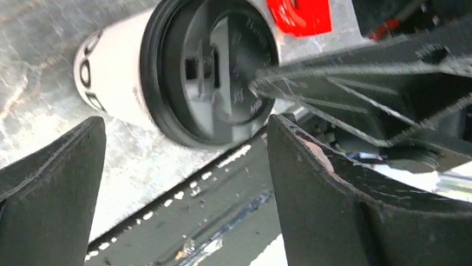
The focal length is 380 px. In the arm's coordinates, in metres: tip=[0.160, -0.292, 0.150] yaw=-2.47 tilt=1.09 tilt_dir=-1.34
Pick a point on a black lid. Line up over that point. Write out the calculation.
Black lid: pixel (207, 44)
Where the gripper would land: (59, 114)
Gap right in the image ≈ 0.029 m
Gap up in the image ≈ 0.036 m
Image right, in the arm's axes = (cos(yaw), sin(yaw)) = (cos(-2.47), sin(-2.47)) = (-0.783, -0.622)
Image up, in the arm's axes = (-sin(yaw), cos(yaw)) = (0.622, -0.783)
Move = gap right × image right + gap up × image up = 0.029 × (-0.783, -0.622) + 0.036 × (0.622, -0.783) = (0.000, -0.046) m
Goal = tip + move = (0.160, -0.292) + (0.000, -0.046) = (0.160, -0.338) m
Distance to move = √(0.000² + (-0.046)²) = 0.046 m
Lined up already (within 0.02 m)? 0.046 ≥ 0.02, so no
